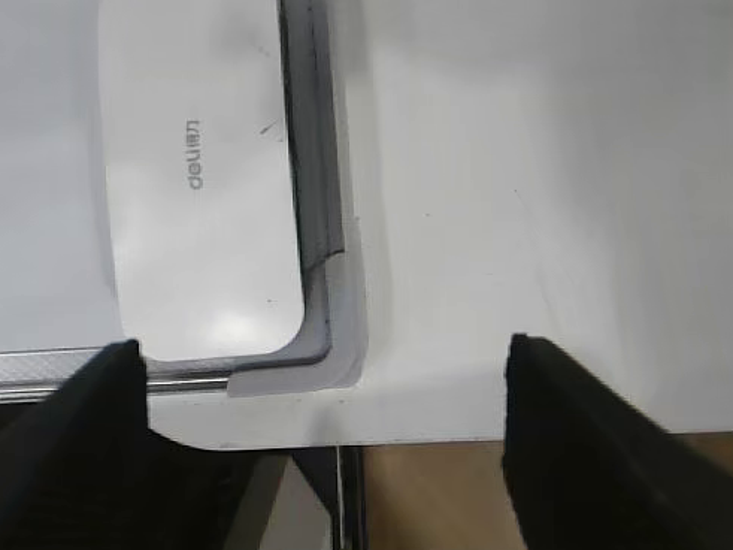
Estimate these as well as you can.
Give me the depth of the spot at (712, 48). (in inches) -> 10.8 in
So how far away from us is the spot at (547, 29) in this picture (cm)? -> 27.3 cm
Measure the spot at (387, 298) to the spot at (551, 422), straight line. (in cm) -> 17.6 cm
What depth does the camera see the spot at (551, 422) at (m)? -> 0.102 m
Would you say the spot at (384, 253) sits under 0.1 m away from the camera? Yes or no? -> no
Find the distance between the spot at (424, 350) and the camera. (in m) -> 0.277 m
